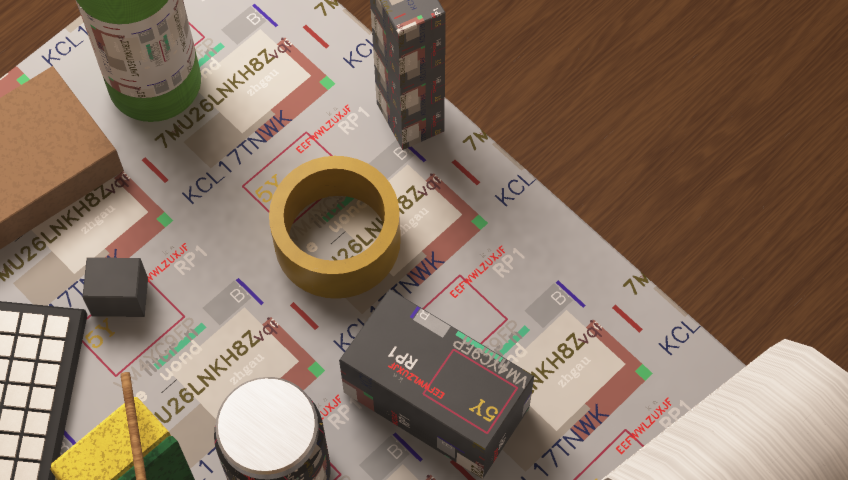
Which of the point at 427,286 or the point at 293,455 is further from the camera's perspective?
the point at 427,286

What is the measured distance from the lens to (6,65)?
8.177 ft

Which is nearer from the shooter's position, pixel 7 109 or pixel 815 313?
pixel 7 109

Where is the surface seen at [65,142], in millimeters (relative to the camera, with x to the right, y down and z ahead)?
(-276, -75, 1344)

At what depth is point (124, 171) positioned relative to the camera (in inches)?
54.14

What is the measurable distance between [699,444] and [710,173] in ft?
5.306

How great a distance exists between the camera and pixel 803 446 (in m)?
0.822

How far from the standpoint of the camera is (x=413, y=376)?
122.8cm

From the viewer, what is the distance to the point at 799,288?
2.346 m

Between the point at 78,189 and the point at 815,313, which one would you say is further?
the point at 815,313

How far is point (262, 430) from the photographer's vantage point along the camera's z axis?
116.9 centimetres

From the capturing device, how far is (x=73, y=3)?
253.4cm

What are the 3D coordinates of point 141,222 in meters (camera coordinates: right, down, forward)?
(-0.220, -0.014, 1.357)

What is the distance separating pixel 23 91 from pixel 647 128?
1252 millimetres

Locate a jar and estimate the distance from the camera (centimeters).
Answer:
[271, 433], 116.8 centimeters

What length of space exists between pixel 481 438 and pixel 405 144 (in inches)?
10.82

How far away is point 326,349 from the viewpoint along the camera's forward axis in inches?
51.71

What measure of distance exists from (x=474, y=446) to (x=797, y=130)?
1355 millimetres
